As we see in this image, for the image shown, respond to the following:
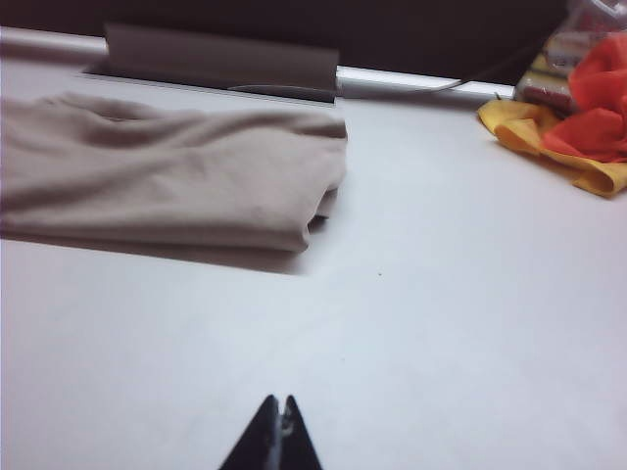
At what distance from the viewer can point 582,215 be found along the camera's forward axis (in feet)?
1.515

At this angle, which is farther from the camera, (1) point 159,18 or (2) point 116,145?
(1) point 159,18

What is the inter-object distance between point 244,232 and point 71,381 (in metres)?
0.146

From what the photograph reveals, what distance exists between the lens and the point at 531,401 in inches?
10.43

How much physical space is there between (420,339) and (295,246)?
0.373 feet

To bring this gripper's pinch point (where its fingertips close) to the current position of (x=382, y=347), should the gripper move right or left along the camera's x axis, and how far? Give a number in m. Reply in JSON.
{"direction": "right", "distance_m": 0.050}

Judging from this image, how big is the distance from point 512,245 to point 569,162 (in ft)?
0.699

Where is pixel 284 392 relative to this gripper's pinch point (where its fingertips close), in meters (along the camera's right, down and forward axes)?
(-0.011, 0.053, 0.158)

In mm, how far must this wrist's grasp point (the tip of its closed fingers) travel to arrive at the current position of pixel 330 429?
159

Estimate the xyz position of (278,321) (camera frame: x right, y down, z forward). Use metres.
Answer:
(-0.027, 0.059, 0.298)

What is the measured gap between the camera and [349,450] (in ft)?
0.753

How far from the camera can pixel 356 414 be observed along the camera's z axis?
0.809 ft

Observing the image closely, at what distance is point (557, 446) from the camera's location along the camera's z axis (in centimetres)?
24.2

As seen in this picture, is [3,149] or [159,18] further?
[159,18]

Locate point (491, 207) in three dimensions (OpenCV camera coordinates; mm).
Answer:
(176, -27, 458)

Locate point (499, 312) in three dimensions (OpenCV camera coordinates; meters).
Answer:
(0.131, 0.058, 0.326)

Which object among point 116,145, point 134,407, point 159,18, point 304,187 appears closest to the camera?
point 134,407

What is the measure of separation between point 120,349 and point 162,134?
0.259m

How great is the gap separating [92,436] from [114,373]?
0.038 meters

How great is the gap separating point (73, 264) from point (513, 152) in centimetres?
52.5

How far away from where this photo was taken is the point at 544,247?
1.331 ft

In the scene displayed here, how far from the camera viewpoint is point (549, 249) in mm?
403

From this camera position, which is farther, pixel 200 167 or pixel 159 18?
pixel 159 18

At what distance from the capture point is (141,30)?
704mm

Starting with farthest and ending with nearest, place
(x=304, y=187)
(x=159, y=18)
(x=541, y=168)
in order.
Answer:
(x=159, y=18)
(x=541, y=168)
(x=304, y=187)

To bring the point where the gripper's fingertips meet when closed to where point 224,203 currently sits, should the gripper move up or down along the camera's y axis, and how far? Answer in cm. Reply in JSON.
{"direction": "up", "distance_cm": 6.1}

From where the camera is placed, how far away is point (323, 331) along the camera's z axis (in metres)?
0.294
